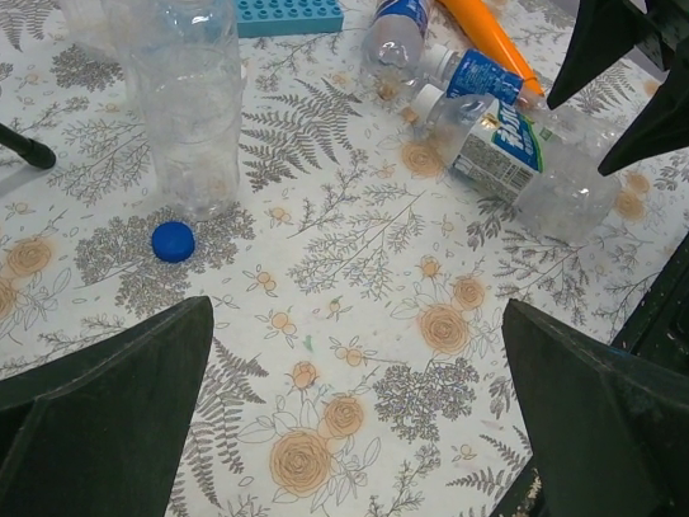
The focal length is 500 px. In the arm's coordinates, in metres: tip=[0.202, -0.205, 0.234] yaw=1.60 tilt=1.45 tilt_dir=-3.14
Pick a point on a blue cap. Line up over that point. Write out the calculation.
Blue cap: pixel (173, 240)
Spot straight below the gripper: (287, 450)
Gap right in the picture ≈ -0.098 m
Gap up in the picture ≈ 0.138 m
Picture right, in the arm's axes = (cos(yaw), sin(yaw)) = (cos(1.60), sin(1.60)) = (-0.029, 1.000)
Picture up, in the arm's axes = (-sin(yaw), cos(yaw)) = (-1.000, -0.029)
Move = gap right × picture right + gap up × picture up = -0.098 × (-0.029, 1.000) + 0.138 × (-1.000, -0.029) = (-0.135, -0.102) m
New position = tip + move = (0.202, -0.205) + (-0.135, -0.102) = (0.067, -0.307) m
Distance to move = √((-0.135)² + (-0.102)²) = 0.169 m
Lined up before moving (within 0.02 m)? 0.169 ≥ 0.02, so no
